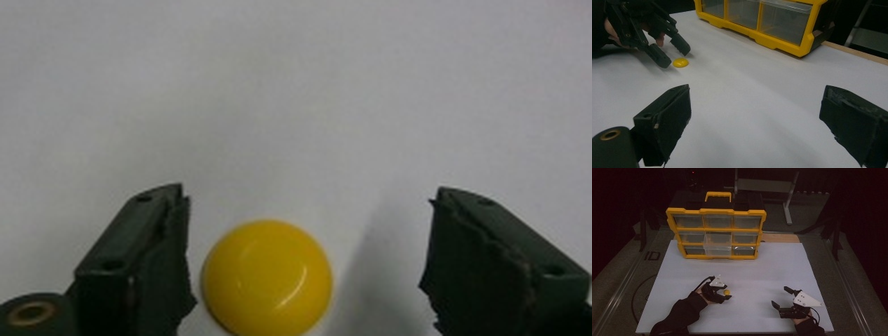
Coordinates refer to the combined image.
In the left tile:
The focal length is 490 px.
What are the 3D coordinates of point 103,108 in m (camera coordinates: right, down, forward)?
(-0.053, -0.016, 0.133)

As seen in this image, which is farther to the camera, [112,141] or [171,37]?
[171,37]

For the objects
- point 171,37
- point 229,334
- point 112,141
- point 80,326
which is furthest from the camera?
point 171,37

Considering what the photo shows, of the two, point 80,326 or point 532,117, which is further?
point 532,117

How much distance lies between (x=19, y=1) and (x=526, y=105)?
0.511ft

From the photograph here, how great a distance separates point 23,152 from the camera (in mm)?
123

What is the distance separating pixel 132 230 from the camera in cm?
7.5

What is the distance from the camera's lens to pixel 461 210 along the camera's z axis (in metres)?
0.089

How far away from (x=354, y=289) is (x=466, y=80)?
2.94 inches

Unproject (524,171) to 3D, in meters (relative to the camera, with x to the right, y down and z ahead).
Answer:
(0.061, 0.001, 0.137)

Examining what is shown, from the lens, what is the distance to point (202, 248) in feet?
0.378

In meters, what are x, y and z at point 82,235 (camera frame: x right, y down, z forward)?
(-0.051, 0.016, 0.113)

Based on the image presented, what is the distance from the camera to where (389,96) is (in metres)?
0.145

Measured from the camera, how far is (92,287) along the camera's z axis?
0.063m

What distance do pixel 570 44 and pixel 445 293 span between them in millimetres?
113

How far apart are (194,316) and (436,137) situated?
81 millimetres

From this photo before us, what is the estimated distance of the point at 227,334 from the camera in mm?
105

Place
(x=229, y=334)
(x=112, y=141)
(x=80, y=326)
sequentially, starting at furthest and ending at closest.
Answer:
1. (x=112, y=141)
2. (x=229, y=334)
3. (x=80, y=326)

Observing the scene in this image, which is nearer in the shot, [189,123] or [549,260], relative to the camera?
[549,260]

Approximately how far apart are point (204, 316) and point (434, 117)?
0.275 feet

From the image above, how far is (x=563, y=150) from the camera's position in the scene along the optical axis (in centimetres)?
14.2

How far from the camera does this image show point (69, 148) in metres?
0.125

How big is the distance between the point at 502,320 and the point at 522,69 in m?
0.106
